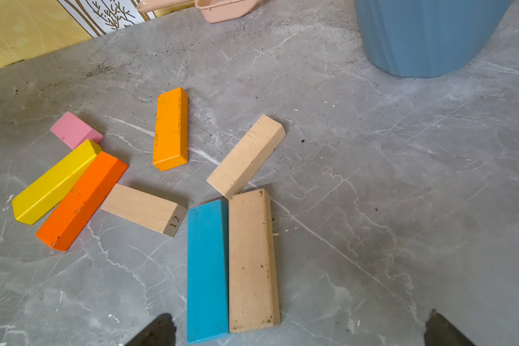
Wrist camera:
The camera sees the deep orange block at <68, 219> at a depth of 9 in.
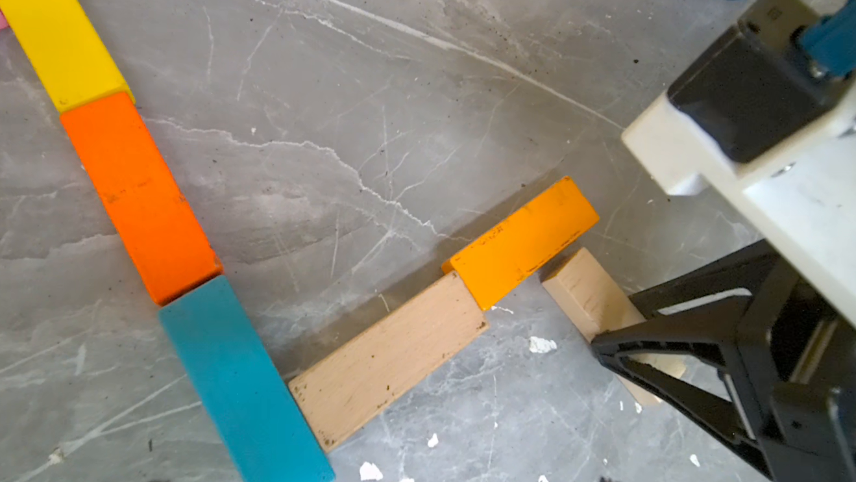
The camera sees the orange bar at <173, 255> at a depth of 7 in.
